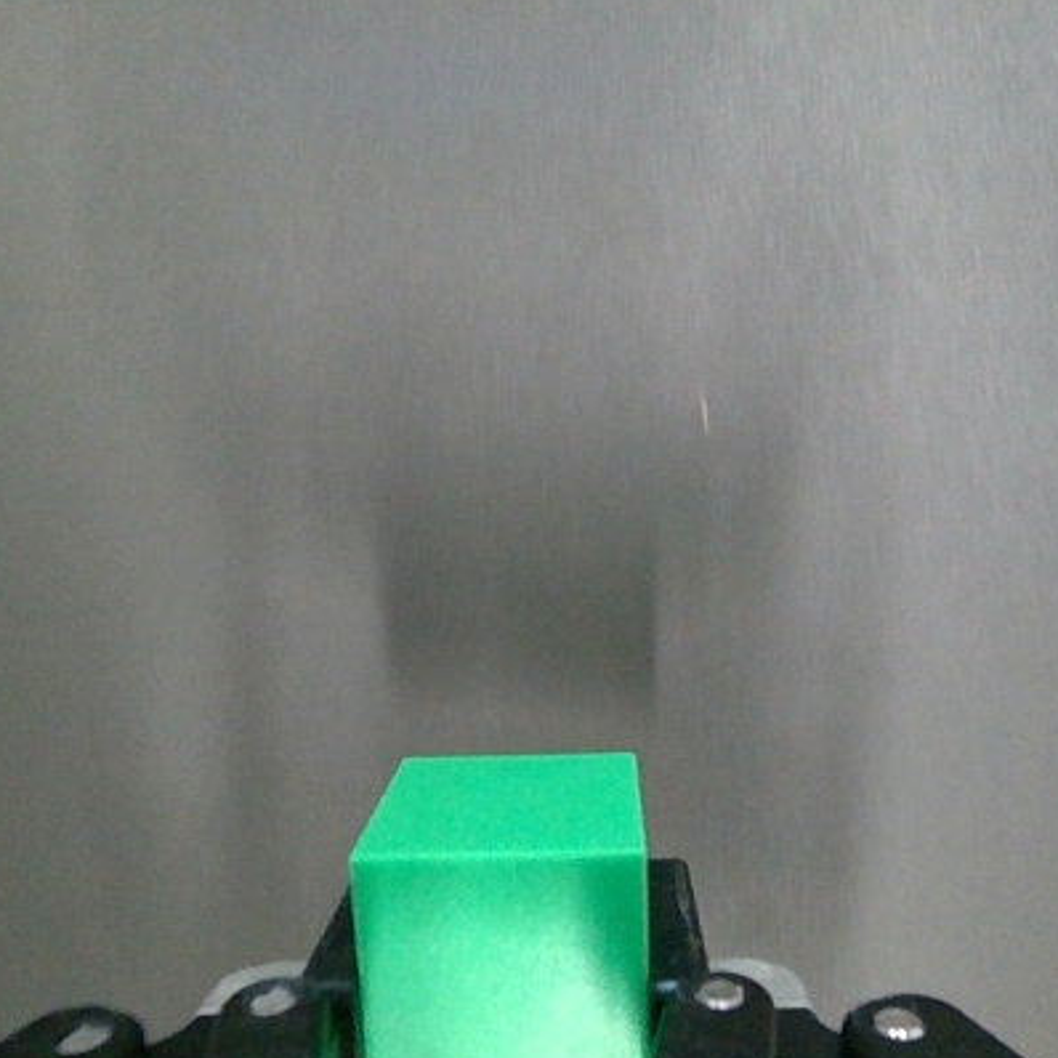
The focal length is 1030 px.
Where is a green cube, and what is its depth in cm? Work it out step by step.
Position in the image: (495, 867)
Edges: (358, 941), (648, 934)
Size in pixels = √((648 − 358)² + (941 − 934)²) = 290 px
True size ≈ 3.6 cm
Depth = focal length × true size ÷ size in pixels = 1030 × 3.6 ÷ 290 = 12.8 cm
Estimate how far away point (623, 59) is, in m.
0.18
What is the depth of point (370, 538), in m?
0.20
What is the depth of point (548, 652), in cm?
19.5
